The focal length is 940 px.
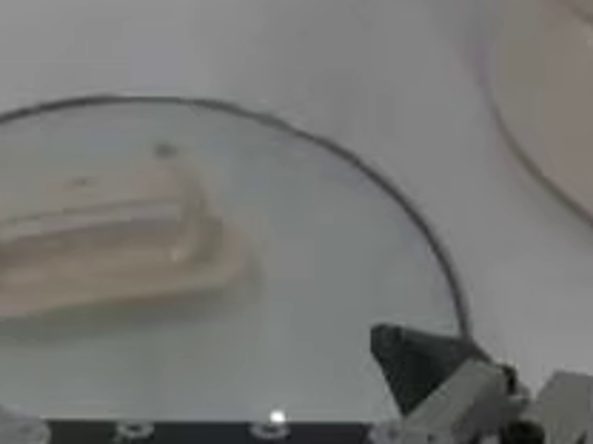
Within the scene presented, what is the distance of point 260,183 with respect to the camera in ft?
1.35

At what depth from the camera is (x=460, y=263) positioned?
1.278 feet

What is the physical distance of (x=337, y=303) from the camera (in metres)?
0.37

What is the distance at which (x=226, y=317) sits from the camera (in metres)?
0.36

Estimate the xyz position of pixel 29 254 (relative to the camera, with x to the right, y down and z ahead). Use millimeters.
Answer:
(-94, 12, 325)

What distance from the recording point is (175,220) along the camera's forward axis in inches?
12.98

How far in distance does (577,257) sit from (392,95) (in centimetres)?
12.3

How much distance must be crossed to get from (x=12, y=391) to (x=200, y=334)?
7.1 cm

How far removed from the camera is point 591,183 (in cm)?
39.5

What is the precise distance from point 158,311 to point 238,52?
0.18 meters

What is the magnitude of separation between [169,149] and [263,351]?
4.79 inches

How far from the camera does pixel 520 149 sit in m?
0.45

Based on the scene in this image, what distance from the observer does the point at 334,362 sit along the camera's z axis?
1.133ft

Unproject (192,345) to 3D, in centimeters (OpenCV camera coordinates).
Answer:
(-3.9, 4.5, 34.7)

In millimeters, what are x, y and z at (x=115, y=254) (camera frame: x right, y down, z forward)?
(-65, 12, 333)

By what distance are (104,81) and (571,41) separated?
22.1 cm

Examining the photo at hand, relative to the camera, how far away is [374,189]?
416 mm

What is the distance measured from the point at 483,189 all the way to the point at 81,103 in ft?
0.62
